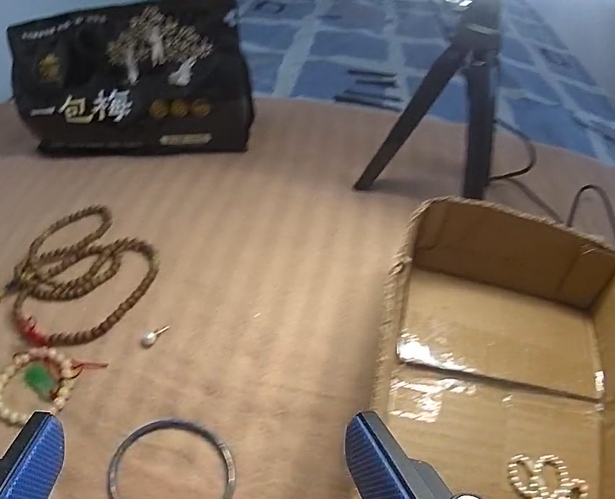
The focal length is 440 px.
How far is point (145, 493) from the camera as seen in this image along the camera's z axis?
0.20 meters

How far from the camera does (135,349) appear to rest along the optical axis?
25.9cm

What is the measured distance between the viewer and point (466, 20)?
0.24 meters

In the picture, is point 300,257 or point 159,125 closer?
point 300,257

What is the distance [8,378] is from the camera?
0.772 feet

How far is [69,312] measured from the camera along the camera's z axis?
0.905 ft

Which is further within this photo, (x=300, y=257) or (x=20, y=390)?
(x=300, y=257)

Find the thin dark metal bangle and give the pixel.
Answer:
(170, 481)

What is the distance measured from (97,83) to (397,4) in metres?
0.72

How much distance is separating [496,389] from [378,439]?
0.18 metres

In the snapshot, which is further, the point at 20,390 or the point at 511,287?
the point at 511,287

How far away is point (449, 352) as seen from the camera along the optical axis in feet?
0.85

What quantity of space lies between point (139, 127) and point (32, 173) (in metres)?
0.13

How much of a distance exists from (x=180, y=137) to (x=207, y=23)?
0.11m

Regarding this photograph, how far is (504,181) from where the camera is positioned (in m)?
0.40

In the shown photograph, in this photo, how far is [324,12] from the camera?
30.19 inches

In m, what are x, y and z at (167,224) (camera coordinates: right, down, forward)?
(-0.110, -0.021, 0.338)

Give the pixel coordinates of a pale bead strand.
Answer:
[547,487]

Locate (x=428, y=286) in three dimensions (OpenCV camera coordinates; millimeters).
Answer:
(84, 23, 296)
